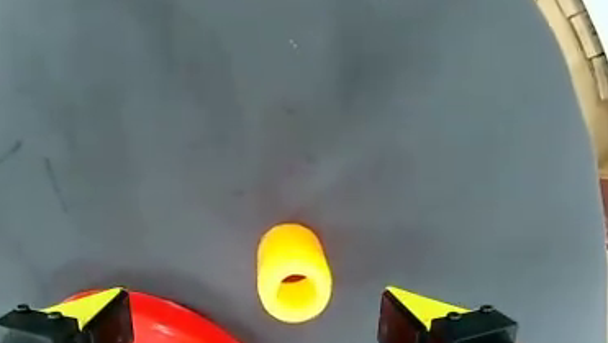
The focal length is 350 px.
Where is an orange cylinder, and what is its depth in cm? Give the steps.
Location: (295, 269)
Endpoints: (258, 274), (330, 274)
Size in the image = 330 - 258 = 72 px
True size ≈ 2.7 cm
Distance = focal length * true size / size in the image = 350 * 2.7 / 72 = 13.1 cm
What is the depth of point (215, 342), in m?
0.166
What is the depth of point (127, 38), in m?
0.167
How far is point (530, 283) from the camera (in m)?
0.164
